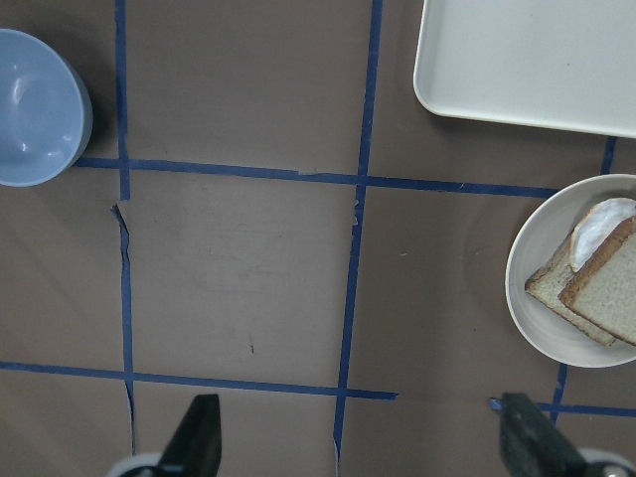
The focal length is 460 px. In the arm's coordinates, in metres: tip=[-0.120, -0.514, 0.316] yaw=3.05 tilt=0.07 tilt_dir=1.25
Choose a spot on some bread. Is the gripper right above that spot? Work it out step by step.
Bread: pixel (599, 292)
Going straight down, the gripper lands at: (339, 240)
Error right in the image ≈ 0.244 m
Error up in the image ≈ -0.047 m
Image right, in the arm's axes = (cos(yaw), sin(yaw)) = (cos(3.05), sin(3.05)) = (-0.996, 0.091)
Image up, in the arm's axes = (-sin(yaw), cos(yaw)) = (-0.091, -0.996)
Move = error right × image right + error up × image up = 0.244 × (-0.996, 0.091) + (-0.047) × (-0.091, -0.996) = (-0.239, 0.069) m
Goal = tip + move = (-0.120, -0.514) + (-0.239, 0.069) = (-0.359, -0.445) m
Length of the move = √((-0.239)² + 0.069²) = 0.249 m
Lined up (within 0.02 m)? 0.249 ≥ 0.02, so no
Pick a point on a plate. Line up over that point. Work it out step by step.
Plate: pixel (553, 221)
Going straight down, the gripper lands at: (339, 240)
Error right in the image ≈ 0.215 m
Error up in the image ≈ 0.016 m
Image right, in the arm's axes = (cos(yaw), sin(yaw)) = (cos(3.05), sin(3.05)) = (-0.996, 0.091)
Image up, in the arm's axes = (-sin(yaw), cos(yaw)) = (-0.091, -0.996)
Move = error right × image right + error up × image up = 0.215 × (-0.996, 0.091) + 0.016 × (-0.091, -0.996) = (-0.216, 0.004) m
Goal = tip + move = (-0.120, -0.514) + (-0.216, 0.004) = (-0.336, -0.510) m
Length of the move = √((-0.216)² + 0.004²) = 0.216 m
Lined up before moving (within 0.02 m)? 0.216 ≥ 0.02, so no
